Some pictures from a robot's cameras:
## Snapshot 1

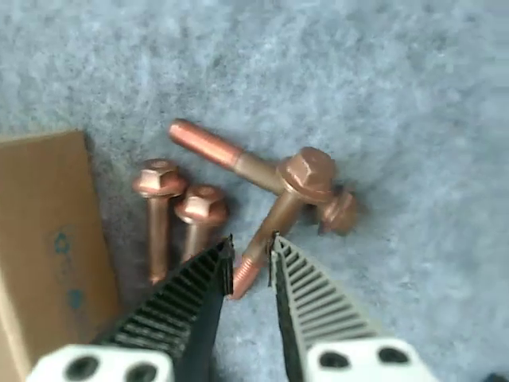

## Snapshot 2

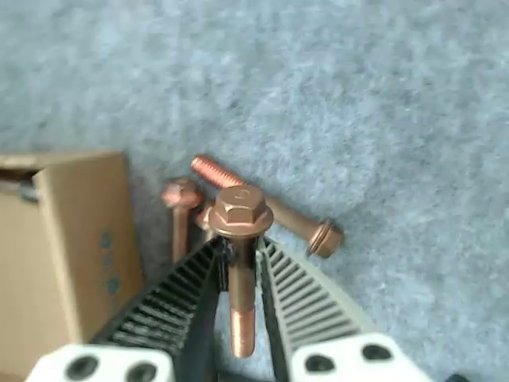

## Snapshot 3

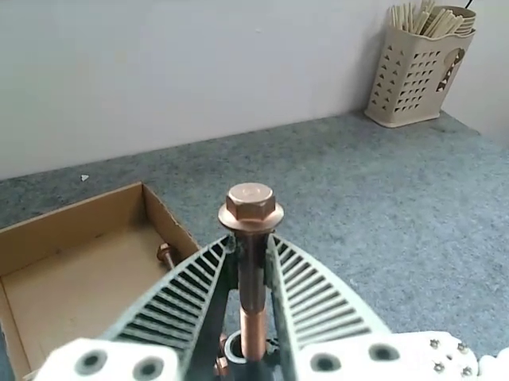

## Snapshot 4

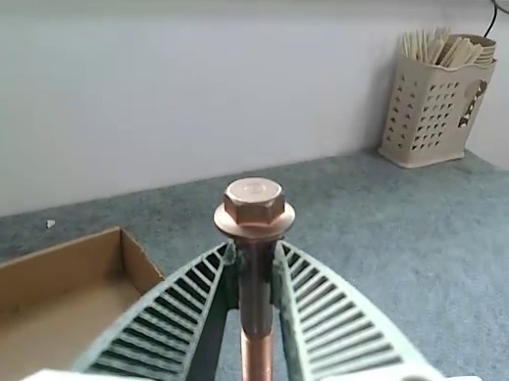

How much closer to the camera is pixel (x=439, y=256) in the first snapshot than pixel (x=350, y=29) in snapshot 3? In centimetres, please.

41.6 centimeters

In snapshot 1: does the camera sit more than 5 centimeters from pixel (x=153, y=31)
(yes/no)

yes

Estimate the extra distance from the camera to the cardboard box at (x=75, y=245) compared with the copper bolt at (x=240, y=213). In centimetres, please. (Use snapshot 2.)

3.3 centimeters

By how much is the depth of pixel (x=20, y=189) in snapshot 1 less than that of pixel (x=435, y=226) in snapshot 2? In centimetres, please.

4.2 centimeters

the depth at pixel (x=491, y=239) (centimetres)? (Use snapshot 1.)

12.8 centimeters

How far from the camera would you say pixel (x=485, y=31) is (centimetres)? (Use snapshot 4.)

69.2 centimeters

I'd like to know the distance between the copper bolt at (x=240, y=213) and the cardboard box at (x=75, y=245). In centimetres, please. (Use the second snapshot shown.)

7.7 centimeters

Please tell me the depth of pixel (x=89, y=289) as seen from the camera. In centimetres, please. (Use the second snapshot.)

15.3 centimeters

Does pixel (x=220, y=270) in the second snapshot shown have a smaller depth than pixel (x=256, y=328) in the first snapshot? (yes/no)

yes

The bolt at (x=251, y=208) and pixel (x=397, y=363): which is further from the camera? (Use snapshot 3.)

the bolt at (x=251, y=208)

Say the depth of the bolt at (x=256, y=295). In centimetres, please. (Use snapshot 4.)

12.8 centimeters

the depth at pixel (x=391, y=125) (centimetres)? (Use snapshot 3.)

63.5 centimeters

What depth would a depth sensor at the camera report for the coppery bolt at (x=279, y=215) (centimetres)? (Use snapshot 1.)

12.0 centimeters

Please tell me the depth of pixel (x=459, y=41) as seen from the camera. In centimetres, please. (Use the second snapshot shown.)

13.5 centimeters

